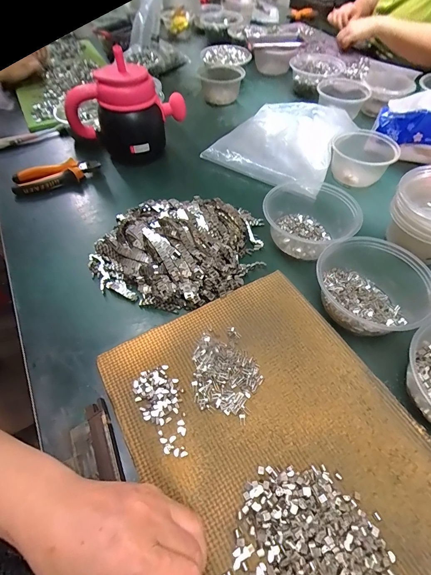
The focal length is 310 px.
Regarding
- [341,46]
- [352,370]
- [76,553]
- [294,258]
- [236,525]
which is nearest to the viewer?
[76,553]

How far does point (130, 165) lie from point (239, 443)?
531 millimetres

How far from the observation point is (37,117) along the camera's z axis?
0.664m

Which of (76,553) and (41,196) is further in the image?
(41,196)

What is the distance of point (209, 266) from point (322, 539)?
292 millimetres

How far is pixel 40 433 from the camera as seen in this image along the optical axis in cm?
30.8

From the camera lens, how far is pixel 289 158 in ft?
1.894

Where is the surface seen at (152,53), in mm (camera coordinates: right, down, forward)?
(-150, -560, 735)

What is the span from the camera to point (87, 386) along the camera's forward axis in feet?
1.112

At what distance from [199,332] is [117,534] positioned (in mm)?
211

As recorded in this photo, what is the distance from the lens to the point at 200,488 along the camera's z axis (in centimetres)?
27.7

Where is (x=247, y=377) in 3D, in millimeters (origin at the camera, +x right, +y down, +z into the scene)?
(36, 99, 338)

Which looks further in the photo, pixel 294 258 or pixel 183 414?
pixel 294 258

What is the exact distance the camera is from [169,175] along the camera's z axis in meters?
0.620

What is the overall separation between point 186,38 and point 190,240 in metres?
0.928

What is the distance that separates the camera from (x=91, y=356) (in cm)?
35.7

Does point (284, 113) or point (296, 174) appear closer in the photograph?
point (296, 174)

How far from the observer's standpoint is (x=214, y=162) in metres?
0.582

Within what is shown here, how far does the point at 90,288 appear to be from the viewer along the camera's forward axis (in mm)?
420

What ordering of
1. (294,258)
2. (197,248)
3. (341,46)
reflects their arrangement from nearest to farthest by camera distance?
(197,248) < (294,258) < (341,46)

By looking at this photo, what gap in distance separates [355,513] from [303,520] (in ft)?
0.160

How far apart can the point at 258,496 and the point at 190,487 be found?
61mm

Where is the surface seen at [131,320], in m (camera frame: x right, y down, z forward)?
(-0.107, 0.042, 0.393)
